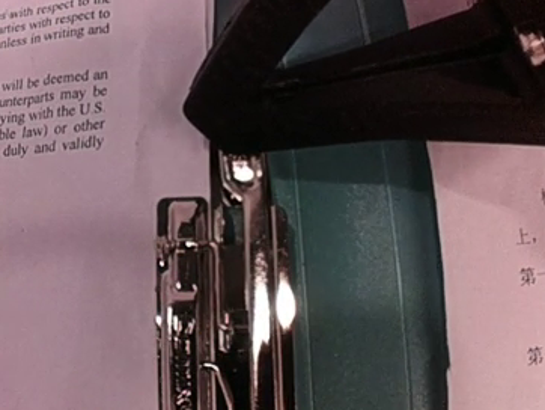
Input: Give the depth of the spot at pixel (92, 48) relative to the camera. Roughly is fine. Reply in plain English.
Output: Around 12 cm.
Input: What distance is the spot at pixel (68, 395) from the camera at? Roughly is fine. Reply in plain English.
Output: The camera is 10 cm from the spot at pixel (68, 395).
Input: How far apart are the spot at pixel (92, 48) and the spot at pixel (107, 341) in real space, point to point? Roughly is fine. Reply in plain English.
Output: Approximately 7 cm.
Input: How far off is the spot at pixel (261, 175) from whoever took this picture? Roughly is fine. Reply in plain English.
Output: About 11 cm.
